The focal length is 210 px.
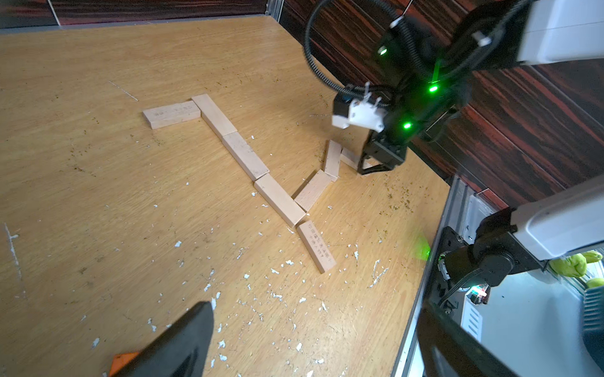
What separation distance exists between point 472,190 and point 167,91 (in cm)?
76.6

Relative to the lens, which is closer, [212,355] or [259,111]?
[212,355]

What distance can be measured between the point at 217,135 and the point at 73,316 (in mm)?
263

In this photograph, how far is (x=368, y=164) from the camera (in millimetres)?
430

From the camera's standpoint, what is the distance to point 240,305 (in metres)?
0.263

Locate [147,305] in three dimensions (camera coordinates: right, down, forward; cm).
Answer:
(-16.2, 11.6, 23.2)

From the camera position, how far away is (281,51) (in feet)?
1.961

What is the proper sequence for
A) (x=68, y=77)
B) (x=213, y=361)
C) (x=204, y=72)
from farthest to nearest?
(x=204, y=72), (x=68, y=77), (x=213, y=361)

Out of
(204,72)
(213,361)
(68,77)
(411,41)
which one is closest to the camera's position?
(213,361)

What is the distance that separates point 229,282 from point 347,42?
647 mm

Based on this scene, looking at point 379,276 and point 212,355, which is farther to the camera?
point 379,276

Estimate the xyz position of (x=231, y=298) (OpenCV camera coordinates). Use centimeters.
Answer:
(-8.4, 12.5, 26.3)

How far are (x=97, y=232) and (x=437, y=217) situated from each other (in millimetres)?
596

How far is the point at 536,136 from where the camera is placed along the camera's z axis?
0.461m

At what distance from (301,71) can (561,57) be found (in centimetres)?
49.2

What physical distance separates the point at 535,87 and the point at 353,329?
0.580m

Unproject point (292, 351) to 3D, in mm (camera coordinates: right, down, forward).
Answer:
(-11, 184, 257)

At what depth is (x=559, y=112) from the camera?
425 mm

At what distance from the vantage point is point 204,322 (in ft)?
0.295

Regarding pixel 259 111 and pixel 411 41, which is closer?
pixel 411 41

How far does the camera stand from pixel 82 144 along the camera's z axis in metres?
0.290

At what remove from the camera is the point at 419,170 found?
1.844 ft

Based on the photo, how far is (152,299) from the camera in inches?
9.30
